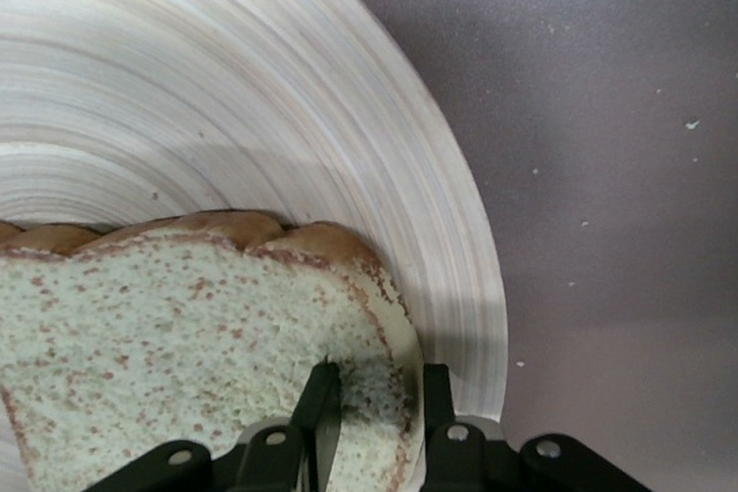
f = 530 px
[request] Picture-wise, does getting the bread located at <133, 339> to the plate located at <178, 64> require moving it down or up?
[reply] Up
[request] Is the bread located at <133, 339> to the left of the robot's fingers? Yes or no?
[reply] Yes
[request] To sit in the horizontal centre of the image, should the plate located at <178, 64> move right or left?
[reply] Right
